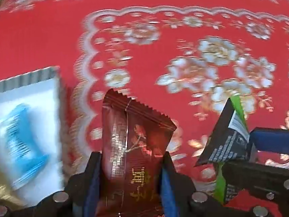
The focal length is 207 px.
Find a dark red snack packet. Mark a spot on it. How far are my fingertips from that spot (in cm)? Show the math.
Where the fingertips would meet: pixel (128, 158), depth ≈ 13.1 cm
Dark red snack packet: pixel (132, 142), depth ≈ 10.2 cm
Forward = object depth − fingertip depth = 10.2 − 13.1 = -2.9 cm
Right of the fingertips ≈ 0.2 cm
Down from the fingertips ≈ -1.6 cm
Straight-line distance = √(forward² + right² + down²) = √((-2.9)² + 0.2² + (-1.6)²) = 3.3 cm
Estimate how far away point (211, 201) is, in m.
0.072
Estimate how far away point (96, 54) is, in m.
0.261
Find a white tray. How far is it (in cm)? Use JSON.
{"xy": [4, 88], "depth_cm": 20.9}
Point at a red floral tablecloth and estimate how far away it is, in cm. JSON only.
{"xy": [199, 34], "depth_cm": 27.2}
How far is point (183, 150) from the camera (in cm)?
19.6
